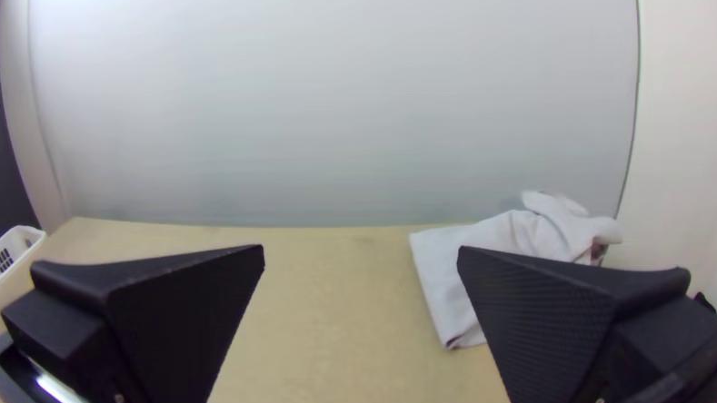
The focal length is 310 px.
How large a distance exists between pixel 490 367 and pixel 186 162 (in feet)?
2.363

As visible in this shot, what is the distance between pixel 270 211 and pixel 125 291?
2.185 feet

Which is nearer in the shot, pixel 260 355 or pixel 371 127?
pixel 260 355

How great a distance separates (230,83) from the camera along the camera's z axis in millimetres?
563

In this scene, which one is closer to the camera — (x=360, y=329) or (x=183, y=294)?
(x=183, y=294)

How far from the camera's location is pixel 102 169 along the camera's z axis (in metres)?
0.719

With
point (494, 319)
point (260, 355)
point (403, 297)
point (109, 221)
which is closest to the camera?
point (494, 319)

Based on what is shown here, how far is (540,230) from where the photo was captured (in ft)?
1.148

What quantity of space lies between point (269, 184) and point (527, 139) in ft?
1.792

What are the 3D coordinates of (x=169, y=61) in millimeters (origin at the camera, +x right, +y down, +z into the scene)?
(-424, -301, 549)

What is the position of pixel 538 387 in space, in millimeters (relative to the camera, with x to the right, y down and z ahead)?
(43, 47, 57)

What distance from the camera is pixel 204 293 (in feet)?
0.226

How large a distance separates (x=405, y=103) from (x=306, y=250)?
313mm

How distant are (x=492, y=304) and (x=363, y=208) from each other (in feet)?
1.879

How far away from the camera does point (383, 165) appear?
60.8cm

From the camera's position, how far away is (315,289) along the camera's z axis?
1.333 feet

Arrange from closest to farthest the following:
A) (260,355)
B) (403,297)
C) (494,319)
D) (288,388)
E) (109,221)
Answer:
(494,319), (288,388), (260,355), (403,297), (109,221)

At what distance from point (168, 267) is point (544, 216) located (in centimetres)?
41.8

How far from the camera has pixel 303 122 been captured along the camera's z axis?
0.585 meters

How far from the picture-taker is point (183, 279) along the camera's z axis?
6.1 centimetres

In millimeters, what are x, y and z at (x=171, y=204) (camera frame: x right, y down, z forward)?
(-499, 18, 728)

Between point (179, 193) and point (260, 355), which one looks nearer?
point (260, 355)

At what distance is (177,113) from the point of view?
0.606 m
